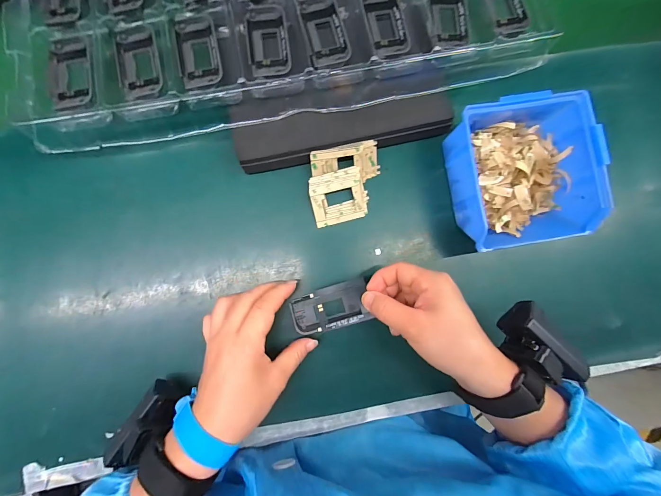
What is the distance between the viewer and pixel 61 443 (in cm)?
29.7

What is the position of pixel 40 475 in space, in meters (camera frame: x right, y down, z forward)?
(-0.273, 0.215, 0.291)

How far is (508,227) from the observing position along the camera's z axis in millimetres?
319

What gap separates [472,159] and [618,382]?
5.418ft

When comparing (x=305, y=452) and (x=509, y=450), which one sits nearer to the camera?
(x=509, y=450)

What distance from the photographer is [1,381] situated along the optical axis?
29.9 centimetres

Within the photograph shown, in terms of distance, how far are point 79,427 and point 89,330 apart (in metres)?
0.091

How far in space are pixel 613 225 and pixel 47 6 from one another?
25.59 inches

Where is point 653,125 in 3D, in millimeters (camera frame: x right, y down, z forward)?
(397, -151, 379)

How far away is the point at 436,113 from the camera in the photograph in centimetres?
31.2

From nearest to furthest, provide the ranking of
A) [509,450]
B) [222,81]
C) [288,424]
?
[509,450] < [222,81] < [288,424]

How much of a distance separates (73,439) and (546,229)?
0.529 meters

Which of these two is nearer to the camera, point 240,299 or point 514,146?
point 240,299

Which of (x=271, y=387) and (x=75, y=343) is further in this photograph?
(x=75, y=343)

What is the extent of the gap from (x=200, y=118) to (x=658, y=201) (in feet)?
1.832

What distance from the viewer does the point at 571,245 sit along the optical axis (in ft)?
1.245

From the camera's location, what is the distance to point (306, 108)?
29.8 centimetres

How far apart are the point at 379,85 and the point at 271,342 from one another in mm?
276

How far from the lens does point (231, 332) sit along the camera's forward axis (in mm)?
256

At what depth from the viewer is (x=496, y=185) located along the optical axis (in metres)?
0.306

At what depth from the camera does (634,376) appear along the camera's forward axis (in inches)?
49.67

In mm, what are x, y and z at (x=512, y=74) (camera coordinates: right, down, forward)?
(190, -181, 322)

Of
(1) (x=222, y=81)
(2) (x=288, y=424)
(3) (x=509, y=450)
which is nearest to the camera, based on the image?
(3) (x=509, y=450)
